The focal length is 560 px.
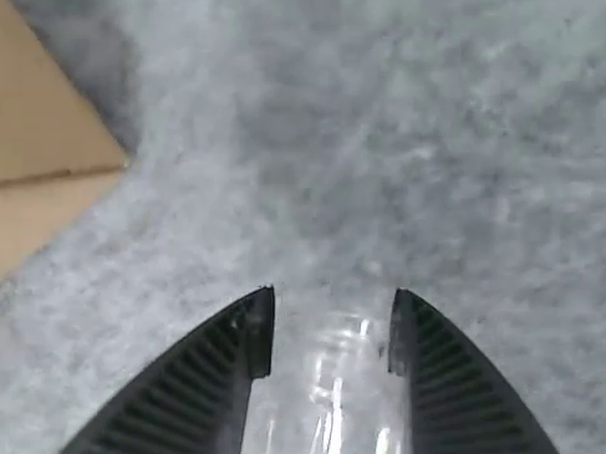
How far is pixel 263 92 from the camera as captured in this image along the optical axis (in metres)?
0.138

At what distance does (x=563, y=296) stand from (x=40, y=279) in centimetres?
14.1

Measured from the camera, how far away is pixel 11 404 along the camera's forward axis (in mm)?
176

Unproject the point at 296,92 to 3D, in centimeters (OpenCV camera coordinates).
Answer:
(-0.1, -3.3, 13.6)

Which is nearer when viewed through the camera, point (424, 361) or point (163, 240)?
point (424, 361)

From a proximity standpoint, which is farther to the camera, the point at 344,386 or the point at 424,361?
the point at 344,386

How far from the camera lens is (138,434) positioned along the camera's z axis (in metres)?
0.089

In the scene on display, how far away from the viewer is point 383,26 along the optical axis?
0.128 m

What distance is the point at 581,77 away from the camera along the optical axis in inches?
4.72

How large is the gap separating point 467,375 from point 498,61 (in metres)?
0.069

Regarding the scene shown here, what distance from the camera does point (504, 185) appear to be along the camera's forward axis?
0.128 metres

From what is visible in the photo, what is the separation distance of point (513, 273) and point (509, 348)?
0.019m

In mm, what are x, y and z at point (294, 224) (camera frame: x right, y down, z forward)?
(-2, -1, 143)

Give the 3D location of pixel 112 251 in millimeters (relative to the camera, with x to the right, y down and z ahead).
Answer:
(-52, 7, 158)

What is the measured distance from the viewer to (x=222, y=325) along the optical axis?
0.118 meters

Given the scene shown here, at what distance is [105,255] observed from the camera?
15.9 cm

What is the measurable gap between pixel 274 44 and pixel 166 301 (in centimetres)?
7.4

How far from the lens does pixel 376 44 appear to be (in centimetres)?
12.9

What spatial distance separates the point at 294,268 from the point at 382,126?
42 mm

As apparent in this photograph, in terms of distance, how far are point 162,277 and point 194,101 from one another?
0.159ft
